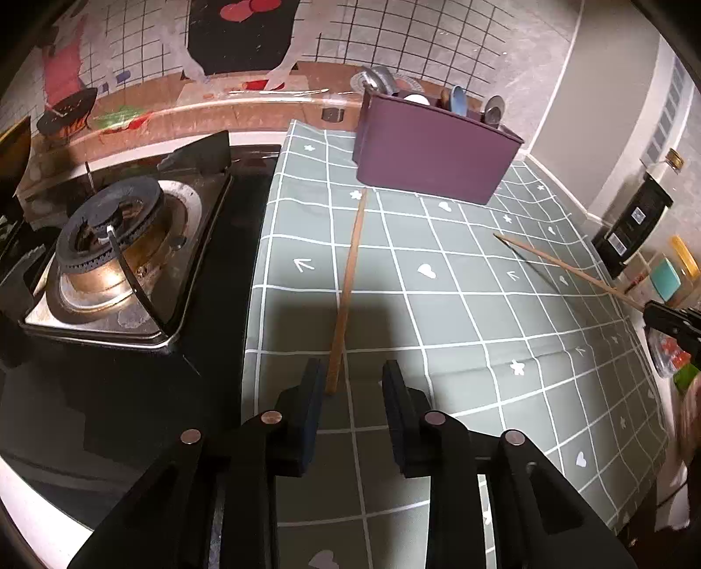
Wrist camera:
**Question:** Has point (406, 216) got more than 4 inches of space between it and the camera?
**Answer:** yes

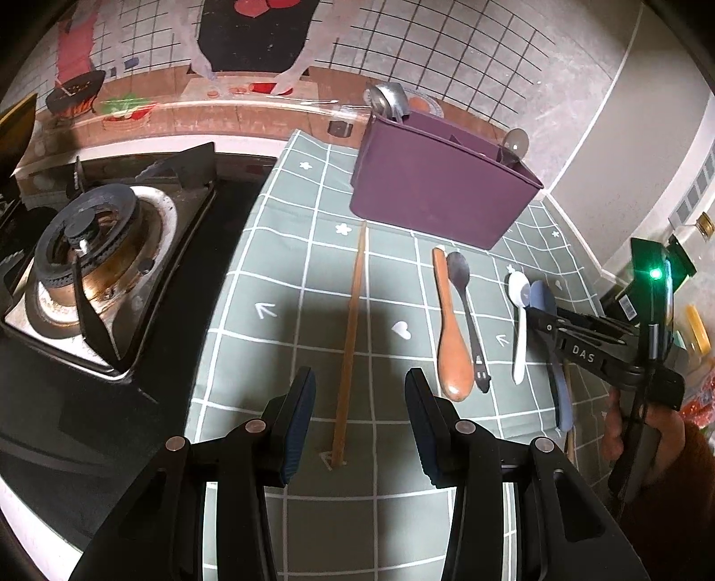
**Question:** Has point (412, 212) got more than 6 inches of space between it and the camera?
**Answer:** yes

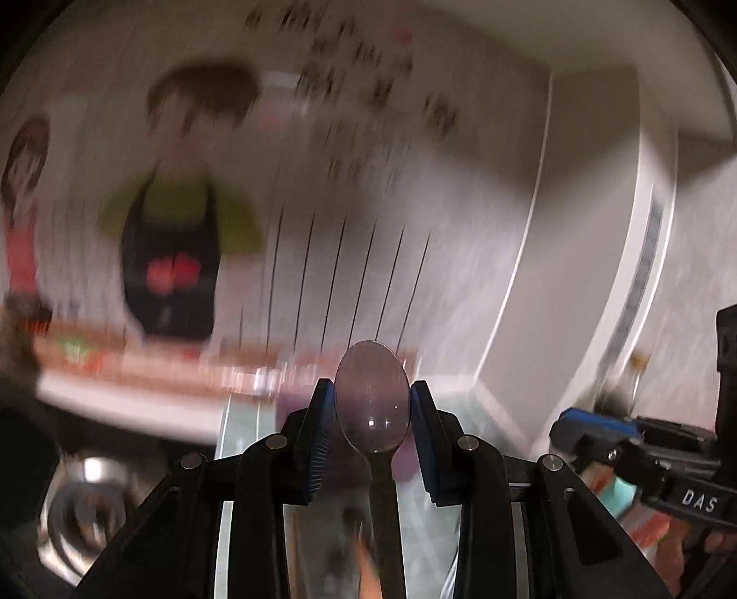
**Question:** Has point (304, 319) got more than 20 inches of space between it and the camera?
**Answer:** no

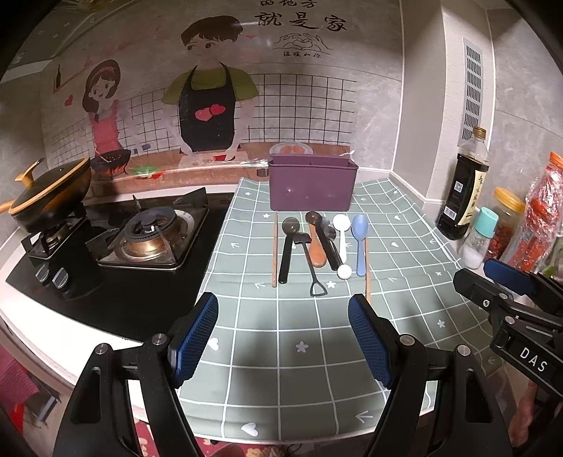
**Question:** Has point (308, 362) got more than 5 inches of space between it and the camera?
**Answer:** yes

